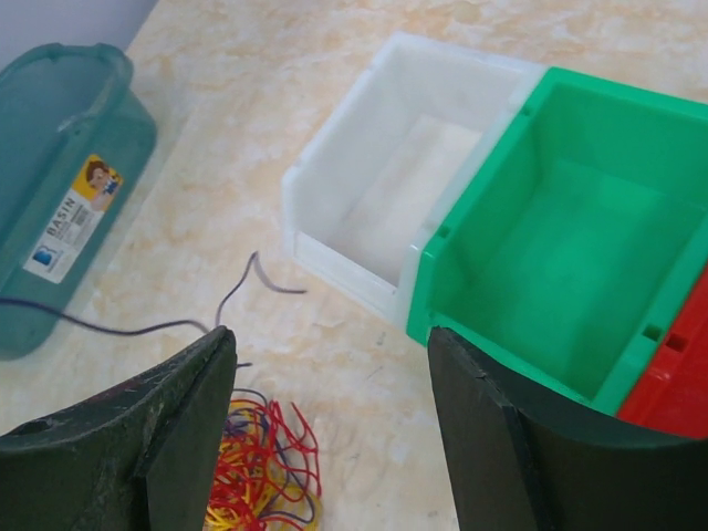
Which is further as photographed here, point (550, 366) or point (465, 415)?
point (550, 366)

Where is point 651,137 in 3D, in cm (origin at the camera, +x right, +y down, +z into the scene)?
(17.1, -7.4, 27.6)

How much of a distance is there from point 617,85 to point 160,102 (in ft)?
1.60

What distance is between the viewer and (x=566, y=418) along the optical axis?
7.7 cm

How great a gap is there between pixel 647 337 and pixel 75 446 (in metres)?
0.23

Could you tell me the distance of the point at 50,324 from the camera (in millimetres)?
472

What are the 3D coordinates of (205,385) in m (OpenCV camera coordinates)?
(-0.036, 0.029, 0.114)

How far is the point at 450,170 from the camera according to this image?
37.7 centimetres

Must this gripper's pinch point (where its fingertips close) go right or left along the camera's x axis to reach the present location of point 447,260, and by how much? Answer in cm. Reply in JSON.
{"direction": "right", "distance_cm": 6.0}

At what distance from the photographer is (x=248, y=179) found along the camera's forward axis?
458 mm

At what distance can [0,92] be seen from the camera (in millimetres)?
562

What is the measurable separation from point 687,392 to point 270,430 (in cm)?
25.6

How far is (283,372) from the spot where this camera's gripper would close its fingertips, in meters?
0.23

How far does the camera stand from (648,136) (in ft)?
0.91

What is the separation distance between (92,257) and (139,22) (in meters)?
0.41

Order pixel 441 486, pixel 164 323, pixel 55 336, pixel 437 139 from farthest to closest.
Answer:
1. pixel 55 336
2. pixel 164 323
3. pixel 437 139
4. pixel 441 486

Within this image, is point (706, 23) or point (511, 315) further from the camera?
point (706, 23)

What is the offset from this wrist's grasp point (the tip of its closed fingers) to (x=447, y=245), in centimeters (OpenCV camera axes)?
(5.9, -3.3, 12.1)

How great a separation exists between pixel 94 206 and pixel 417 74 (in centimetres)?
33.5

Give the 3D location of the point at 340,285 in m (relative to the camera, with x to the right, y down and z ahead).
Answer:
(-0.010, 0.014, 0.338)

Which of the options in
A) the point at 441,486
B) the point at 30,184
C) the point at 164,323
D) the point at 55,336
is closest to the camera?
the point at 441,486

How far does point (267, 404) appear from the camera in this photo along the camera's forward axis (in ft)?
1.17

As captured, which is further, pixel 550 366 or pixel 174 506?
pixel 550 366

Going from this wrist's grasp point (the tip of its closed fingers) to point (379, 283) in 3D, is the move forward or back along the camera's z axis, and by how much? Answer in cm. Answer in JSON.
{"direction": "forward", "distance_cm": 16.4}

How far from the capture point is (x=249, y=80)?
1.697 feet

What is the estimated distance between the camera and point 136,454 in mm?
77

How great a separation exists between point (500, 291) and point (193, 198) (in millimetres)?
313
